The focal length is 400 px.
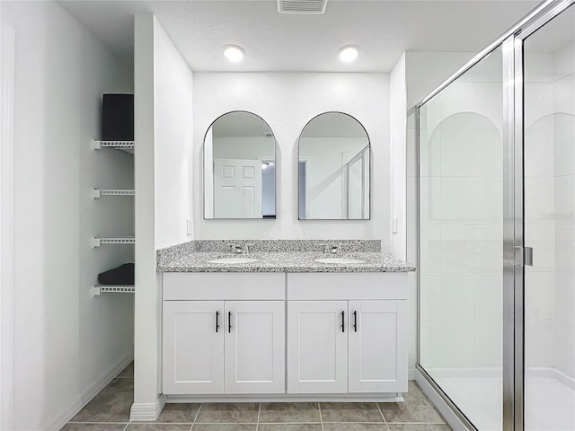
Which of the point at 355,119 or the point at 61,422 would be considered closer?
the point at 61,422

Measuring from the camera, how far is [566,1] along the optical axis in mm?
1353

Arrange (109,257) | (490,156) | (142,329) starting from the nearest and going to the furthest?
1. (490,156)
2. (142,329)
3. (109,257)

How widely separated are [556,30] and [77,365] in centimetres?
287

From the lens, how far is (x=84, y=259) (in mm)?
2453

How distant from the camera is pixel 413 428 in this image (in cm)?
221

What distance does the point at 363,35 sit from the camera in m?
2.52

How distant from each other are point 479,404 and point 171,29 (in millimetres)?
2698

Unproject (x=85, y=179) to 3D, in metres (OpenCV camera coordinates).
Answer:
(-1.25, -0.23, 2.46)

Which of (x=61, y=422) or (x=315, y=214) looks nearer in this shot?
(x=61, y=422)

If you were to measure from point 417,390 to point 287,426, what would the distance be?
3.23 feet

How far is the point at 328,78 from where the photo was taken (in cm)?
315

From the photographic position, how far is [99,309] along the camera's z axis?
2637 millimetres

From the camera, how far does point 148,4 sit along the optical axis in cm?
218

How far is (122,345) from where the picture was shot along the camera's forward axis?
3037 millimetres

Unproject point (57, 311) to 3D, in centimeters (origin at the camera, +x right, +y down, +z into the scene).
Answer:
(-125, 52, 216)

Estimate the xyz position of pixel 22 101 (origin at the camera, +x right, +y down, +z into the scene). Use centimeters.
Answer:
(-126, -54, 188)

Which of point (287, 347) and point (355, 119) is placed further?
point (355, 119)

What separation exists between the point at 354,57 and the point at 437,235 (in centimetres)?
135

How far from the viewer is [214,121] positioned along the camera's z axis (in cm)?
316

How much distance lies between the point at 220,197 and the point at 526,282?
2208mm

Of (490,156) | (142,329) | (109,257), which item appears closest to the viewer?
(490,156)

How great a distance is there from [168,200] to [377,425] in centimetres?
185
